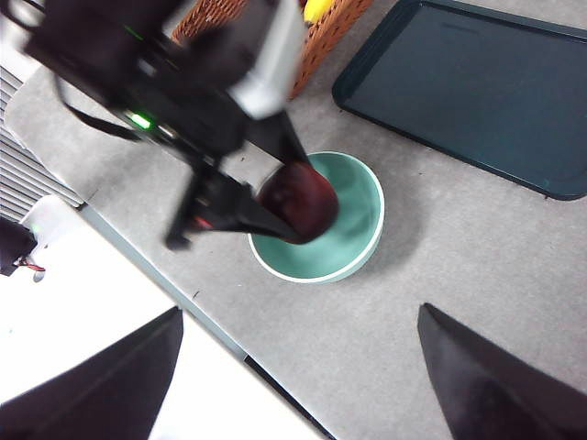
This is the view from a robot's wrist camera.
The dark tray at (483, 84) is positioned to the gripper's right.
The up/down offset of the dark tray at (483, 84) from the tool axis, in the gripper's own frame, is 4.8 cm up.
The teal bowl at (337, 254) sits 24.6 cm from the gripper's fingertips.
